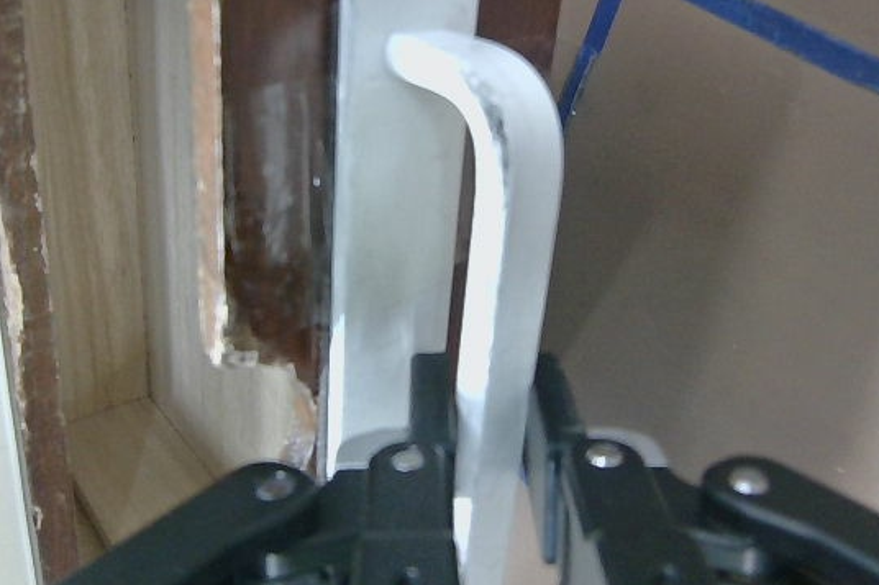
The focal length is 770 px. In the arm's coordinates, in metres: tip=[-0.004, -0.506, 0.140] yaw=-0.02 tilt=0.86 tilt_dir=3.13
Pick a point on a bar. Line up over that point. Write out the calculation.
Bar: at (509, 241)
Spot straight below the gripper: (808, 258)
Error right in the picture: about 0.024 m (measured parallel to the ground, though from here the point appears left of the landing spot)
Error up in the picture: about 0.040 m
Picture right, in the arm's axes = (cos(yaw), sin(yaw)) = (cos(-0.02), sin(-0.02)) = (1.000, -0.020)
Picture up, in the arm's axes = (-sin(yaw), cos(yaw)) = (0.020, 1.000)
Move = error right * picture right + error up * picture up = 0.024 * (1.000, -0.020) + 0.040 * (0.020, 1.000) = (0.025, 0.040) m
New position = tip + move = (-0.004, -0.506) + (0.025, 0.040) = (0.021, -0.466) m
Length of the move = sqrt(0.025^2 + 0.040^2) = 0.047 m
Lined up already (within 0.02 m)? 0.047 >= 0.02, so no
